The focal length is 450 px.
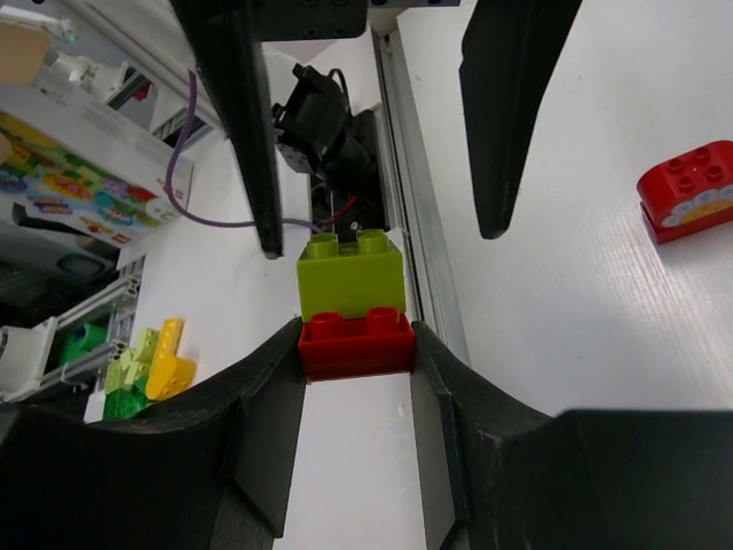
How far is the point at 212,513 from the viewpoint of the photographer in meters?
0.066

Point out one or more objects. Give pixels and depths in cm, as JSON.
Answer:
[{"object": "yellow-green brick", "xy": [348, 273], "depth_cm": 13.4}, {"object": "red brick", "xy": [356, 343], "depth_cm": 12.4}]

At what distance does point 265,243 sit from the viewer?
0.133 m

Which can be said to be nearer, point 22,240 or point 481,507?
point 481,507

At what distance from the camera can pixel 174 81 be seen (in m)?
0.639

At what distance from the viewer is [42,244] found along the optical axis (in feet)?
8.356

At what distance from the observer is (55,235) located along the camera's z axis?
251.2 centimetres

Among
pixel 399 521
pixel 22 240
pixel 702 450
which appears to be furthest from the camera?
pixel 22 240

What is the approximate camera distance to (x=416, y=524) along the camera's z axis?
13.78 inches

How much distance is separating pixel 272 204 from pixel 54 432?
0.317 feet

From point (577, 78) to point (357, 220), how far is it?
269 millimetres

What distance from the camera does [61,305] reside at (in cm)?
288.6

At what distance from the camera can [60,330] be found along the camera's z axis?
0.853m

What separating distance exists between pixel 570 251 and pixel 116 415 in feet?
1.955

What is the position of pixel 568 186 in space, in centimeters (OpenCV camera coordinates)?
(17.1, -7.6, 40.0)

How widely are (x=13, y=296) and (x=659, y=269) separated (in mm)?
3420

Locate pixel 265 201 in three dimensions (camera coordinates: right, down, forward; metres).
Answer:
(-0.031, -0.020, 0.126)

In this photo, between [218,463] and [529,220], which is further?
[529,220]
